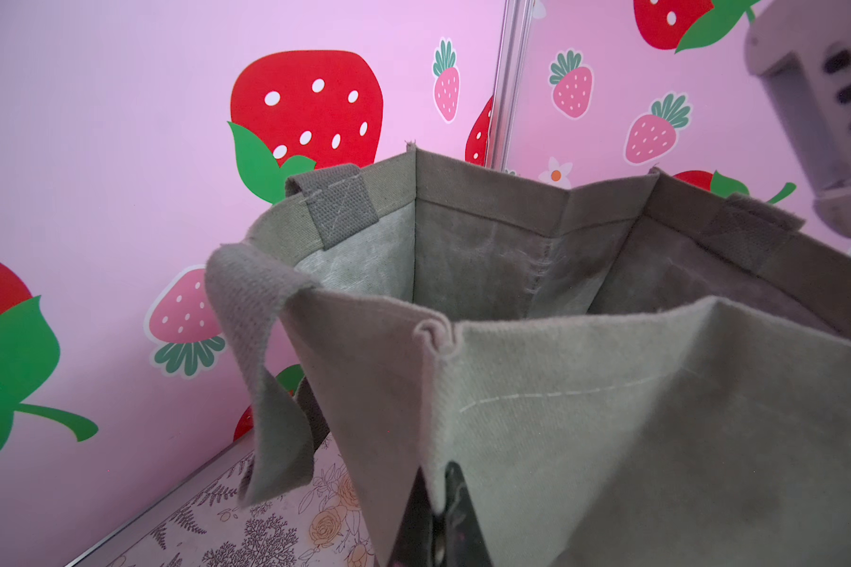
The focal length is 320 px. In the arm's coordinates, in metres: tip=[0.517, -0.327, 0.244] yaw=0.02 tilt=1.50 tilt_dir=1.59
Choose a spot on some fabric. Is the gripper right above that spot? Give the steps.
Fabric: pixel (676, 426)
Where the gripper would land: (444, 472)
Offset right in the picture: about 0.084 m
Offset up in the picture: about 0.019 m
Picture right, in the arm's axes = (cos(yaw), sin(yaw)) = (cos(0.02), sin(0.02)) = (1.000, 0.020)
Picture up, in the arm's axes = (-sin(yaw), cos(yaw)) = (-0.020, 1.000)
Move = offset right * picture right + offset up * picture up = 0.084 * (1.000, 0.020) + 0.019 * (-0.020, 1.000) = (0.084, 0.021) m
Target = tip + move = (0.517, -0.327) + (0.084, 0.021) = (0.601, -0.306) m
Distance to move = sqrt(0.084^2 + 0.021^2) = 0.087 m
Lined up (within 0.02 m)? 0.087 >= 0.02, so no
